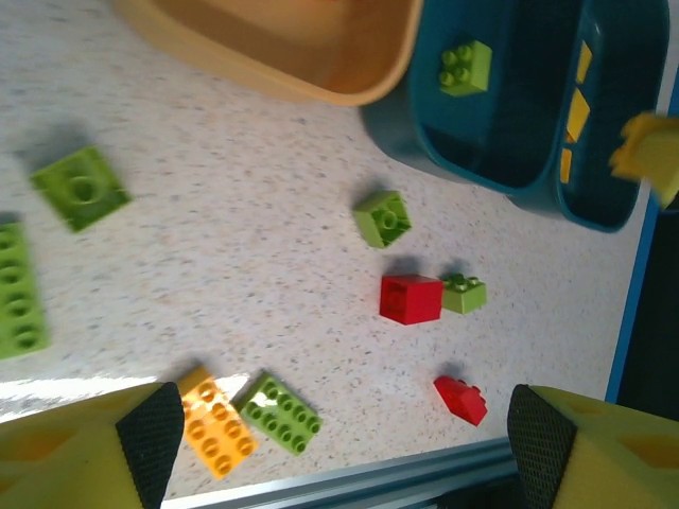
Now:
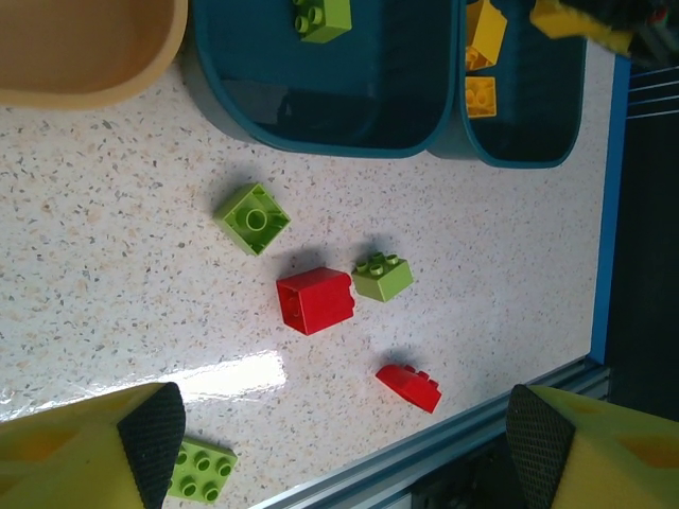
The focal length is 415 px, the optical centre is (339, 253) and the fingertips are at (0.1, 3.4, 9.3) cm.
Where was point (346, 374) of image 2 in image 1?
[412, 374]
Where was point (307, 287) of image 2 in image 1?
[414, 284]
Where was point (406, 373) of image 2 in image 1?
[462, 385]
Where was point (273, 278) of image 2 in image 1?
[380, 274]
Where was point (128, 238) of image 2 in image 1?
[293, 211]
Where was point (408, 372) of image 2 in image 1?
[463, 384]
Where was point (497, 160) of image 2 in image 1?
[570, 213]
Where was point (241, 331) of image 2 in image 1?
[348, 311]
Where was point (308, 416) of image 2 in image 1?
[377, 402]
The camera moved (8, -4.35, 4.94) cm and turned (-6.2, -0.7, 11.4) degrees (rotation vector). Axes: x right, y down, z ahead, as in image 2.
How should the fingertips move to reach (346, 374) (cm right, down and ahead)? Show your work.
Same point in image 1: (412, 374)
Lens distortion: small
Corrected for the turn = (412, 374) rotated by (6.2, 0.7, -11.4) degrees = (433, 310)
Parallax in x = 433 - 346 = 87 px
Pixels from centre = 433 - 339 = 94 px
Depth = (focal length * move right - pixels from centre * move ahead) / parallax = (415 * 8 - 94 * 4.94) / 87 = (3320 - 464.36) / 87 = 2855.64 / 87 = 32.8 cm
Right of the camera = (x - centre x) * depth / focal length = (346 - 339) * 32.8 / 415 = 0.6 cm
Down from the camera = (y - centre y) * depth / focal length = (374 - 253) * 32.8 / 415 = 9.6 cm
From the fingertips = (right, down, depth) - fingertips = (0.6, 9.6, 32.8) - (0.1, 3.4, 9.3) = (0.5, 6.2, 23.5) cm
Between the fingers? no
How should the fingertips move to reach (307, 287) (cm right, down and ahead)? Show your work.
Same point in image 1: (414, 284)
Lens distortion: small
Corrected for the turn = (414, 284) rotated by (6.2, 0.7, -11.4) degrees = (419, 223)
Parallax in x = 419 - 307 = 112 px
Pixels from centre = 419 - 339 = 80 px
Depth = (focal length * move right - pixels from centre * move ahead) / parallax = (415 * 8 - 80 * 4.94) / 112 = (3320 - 395.2) / 112 = 2924.8 / 112 = 26.1 cm
Right of the camera = (x - centre x) * depth / focal length = (307 - 339) * 26.1 / 415 = -2.0 cm
Down from the camera = (y - centre y) * depth / focal length = (287 - 253) * 26.1 / 415 = 2.1 cm
From the fingertips = (right, down, depth) - fingertips = (-2.0, 2.1, 26.1) - (0.1, 3.4, 9.3) = (-2.1, -1.3, 16.8) cm
Between the fingers? no
